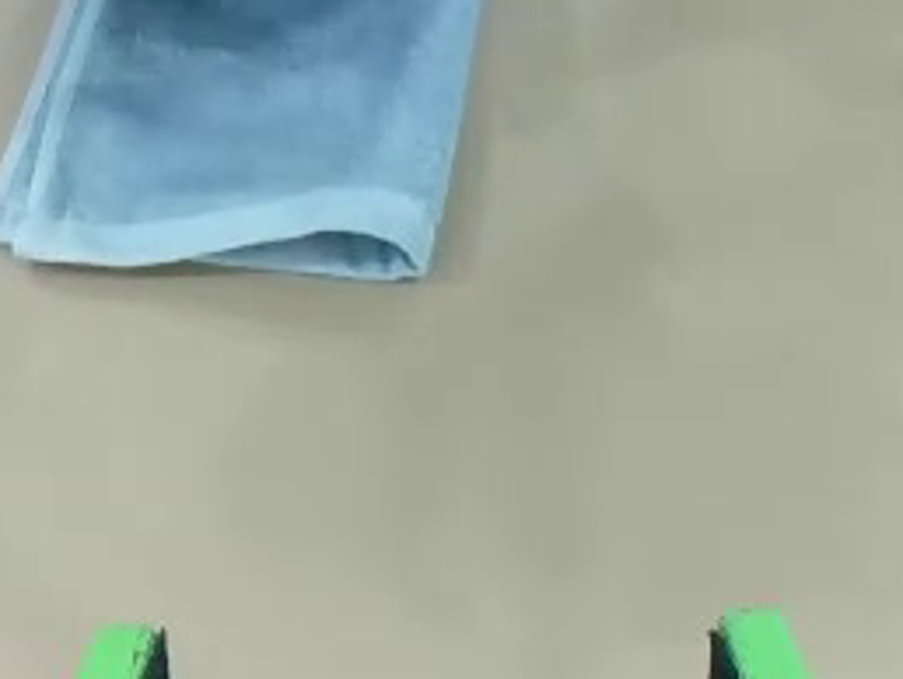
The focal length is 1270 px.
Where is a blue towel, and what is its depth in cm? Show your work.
Pixel: (246, 99)
Opposite edges: (48, 53), (474, 39)
Size in pixels = sqrt((474 - 48)**2 + (53 - 39)**2) = 426 px
True size ~ 17.4 cm
Distance = focal length * true size / size in pixels = 1270 * 17.4 / 426 = 51.9 cm
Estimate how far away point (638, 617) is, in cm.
38.5
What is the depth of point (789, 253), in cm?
44.1
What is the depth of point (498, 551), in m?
0.396
